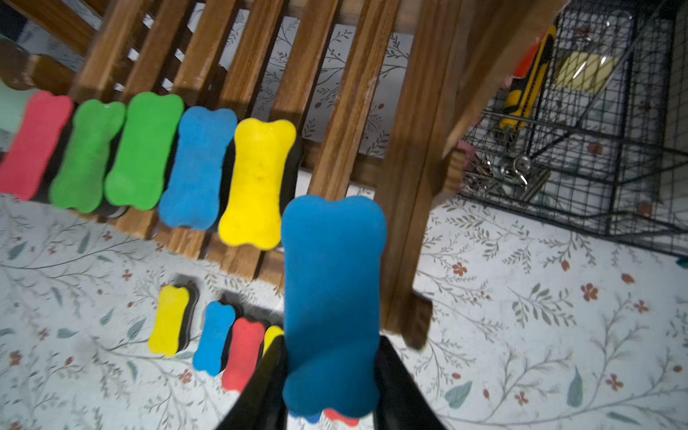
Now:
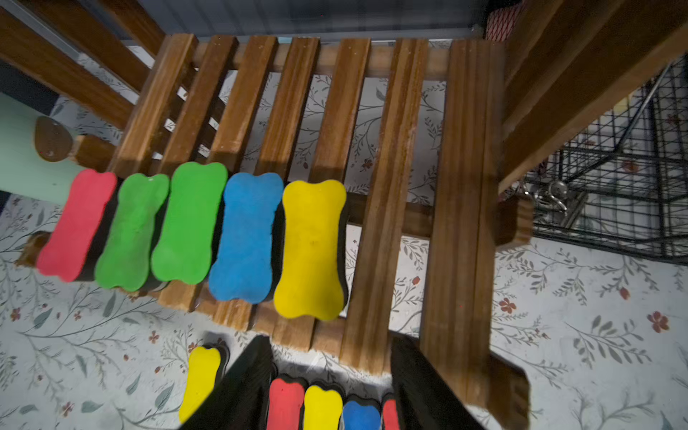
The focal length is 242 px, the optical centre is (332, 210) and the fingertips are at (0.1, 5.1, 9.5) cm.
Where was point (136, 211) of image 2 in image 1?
[91, 137]
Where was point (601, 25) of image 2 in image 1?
out of view
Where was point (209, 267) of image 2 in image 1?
[160, 195]
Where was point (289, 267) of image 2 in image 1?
[235, 199]
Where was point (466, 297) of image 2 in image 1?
[398, 241]
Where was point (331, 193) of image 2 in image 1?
[281, 133]
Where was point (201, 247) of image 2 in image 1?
[153, 176]
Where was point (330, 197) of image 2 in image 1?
[280, 136]
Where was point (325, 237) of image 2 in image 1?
[271, 174]
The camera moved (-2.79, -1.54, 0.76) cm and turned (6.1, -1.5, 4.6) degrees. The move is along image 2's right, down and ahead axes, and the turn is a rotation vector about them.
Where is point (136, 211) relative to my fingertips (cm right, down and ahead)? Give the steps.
Same point in image 1: (91, 137)
Lens distortion: small
Corrected for the turn = (91, 137) rotated by (-6.1, 1.5, -4.6) degrees = (104, 184)
Disparity in x = 104 - 136 = -32 px
Pixels from centre = 104 - 332 = -228 px
Depth = (focal length * move right - pixels from centre * move ahead) / disparity = (242 * (-2.79) - (-228) * 0.76) / (-32) = (-675.18 - (-173.28)) / (-32) = -501.9 / (-32) = 15.7 cm
Right of the camera = (x - centre x) * depth / focal length = (136 - 332) * 15.7 / 242 = -12.7 cm
Down from the camera = (y - centre y) * depth / focal length = (211 - 210) * 15.7 / 242 = 0.1 cm
Offset = (right, down, depth) - fingertips = (-12.7, 0.1, 15.7) - (0.1, 5.1, 9.5) = (-12.8, -5.0, 6.2) cm
Is that point where the fingertips would close? no
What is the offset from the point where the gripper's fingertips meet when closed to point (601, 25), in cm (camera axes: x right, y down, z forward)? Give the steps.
Same point in image 1: out of view, so can't triangulate
Depth: about 8.5 cm
Right of the camera: about 9.5 cm
Down from the camera: about -6.1 cm
Offset = (right, down, depth) - fingertips = (9.5, -6.1, 8.5) - (0.1, 5.1, 9.5) = (9.4, -11.2, -1.0) cm
Is that point where the fingertips would close? no
